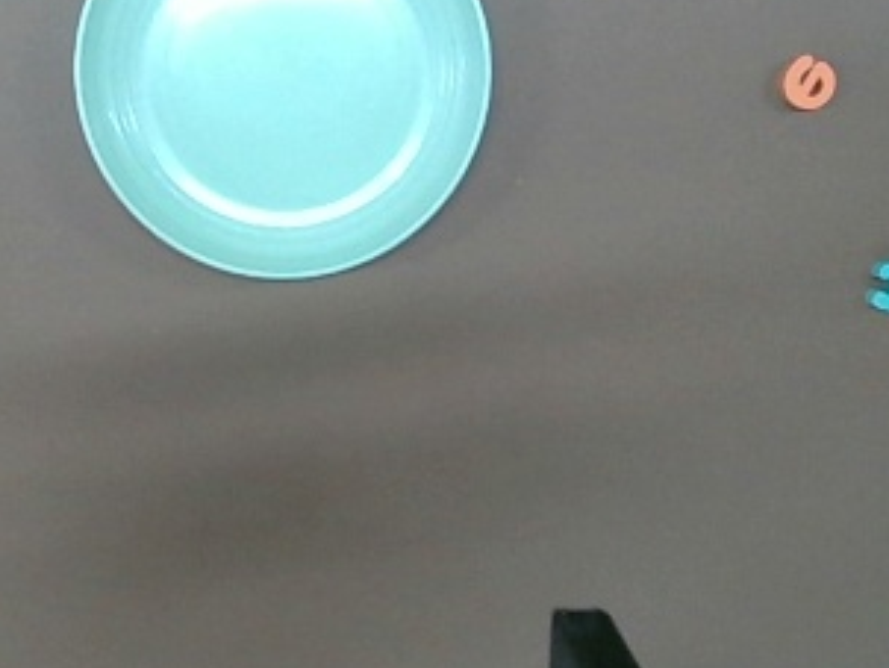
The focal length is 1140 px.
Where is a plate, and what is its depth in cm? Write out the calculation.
Position in the image: (284, 30)
Edge pixels: (75, 70), (490, 70)
Size in the image = 490 − 75 = 415 px
True size ≈ 19.7 cm
Distance from the camera = focal length × true size ÷ size in the image = 1140 × 19.7 ÷ 415 = 54.1 cm
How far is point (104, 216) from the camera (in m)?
0.571
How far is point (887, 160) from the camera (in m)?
0.569
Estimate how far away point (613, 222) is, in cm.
57.2
